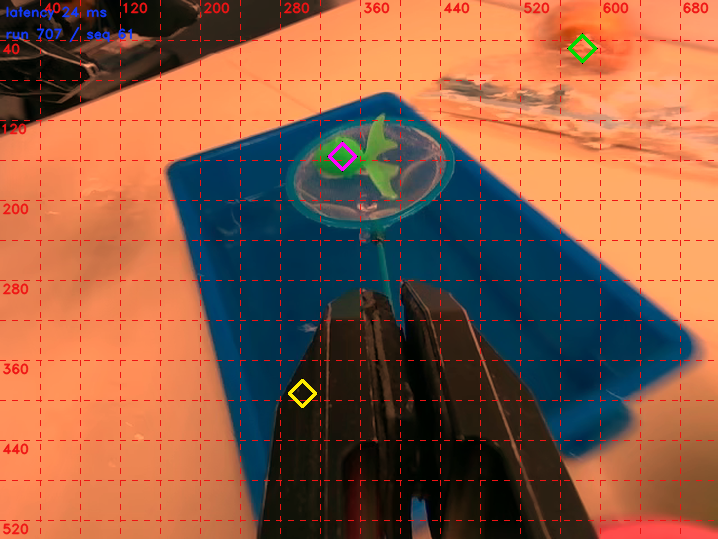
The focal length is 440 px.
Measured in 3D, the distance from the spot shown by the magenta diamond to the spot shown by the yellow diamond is 143 millimeters.
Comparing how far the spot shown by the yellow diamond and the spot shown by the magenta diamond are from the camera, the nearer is the spot shown by the yellow diamond.
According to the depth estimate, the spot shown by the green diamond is 465 millimeters from the camera.
